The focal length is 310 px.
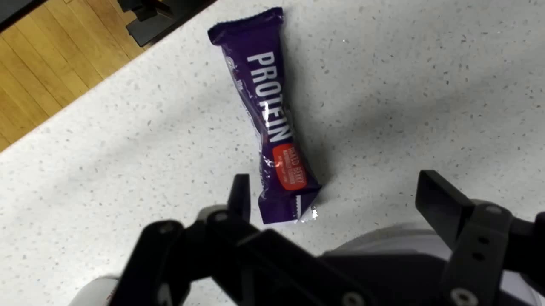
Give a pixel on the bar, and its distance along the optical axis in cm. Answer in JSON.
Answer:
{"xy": [265, 97], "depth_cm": 19.8}

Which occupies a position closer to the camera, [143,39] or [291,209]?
[291,209]

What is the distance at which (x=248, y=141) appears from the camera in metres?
0.235

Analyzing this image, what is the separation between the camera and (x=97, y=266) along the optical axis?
0.849ft

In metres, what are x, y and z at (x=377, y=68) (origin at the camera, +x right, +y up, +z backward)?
(0.074, 0.058, -0.224)

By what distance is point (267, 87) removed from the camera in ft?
0.647

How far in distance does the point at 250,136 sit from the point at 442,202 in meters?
0.139

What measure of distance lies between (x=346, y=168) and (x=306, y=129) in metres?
0.046

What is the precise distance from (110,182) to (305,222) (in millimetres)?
157

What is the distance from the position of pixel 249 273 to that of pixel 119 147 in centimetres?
17.9

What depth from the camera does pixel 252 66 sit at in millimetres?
196

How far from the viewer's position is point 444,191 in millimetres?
133

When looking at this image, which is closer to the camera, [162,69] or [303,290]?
[303,290]

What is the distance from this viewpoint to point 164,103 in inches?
8.79

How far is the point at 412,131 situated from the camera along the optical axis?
0.785ft

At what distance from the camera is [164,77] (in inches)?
8.59

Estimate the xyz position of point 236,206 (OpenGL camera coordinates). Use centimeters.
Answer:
(-1.6, -2.3, -12.6)

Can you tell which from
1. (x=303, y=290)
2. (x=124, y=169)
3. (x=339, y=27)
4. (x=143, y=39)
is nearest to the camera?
(x=303, y=290)
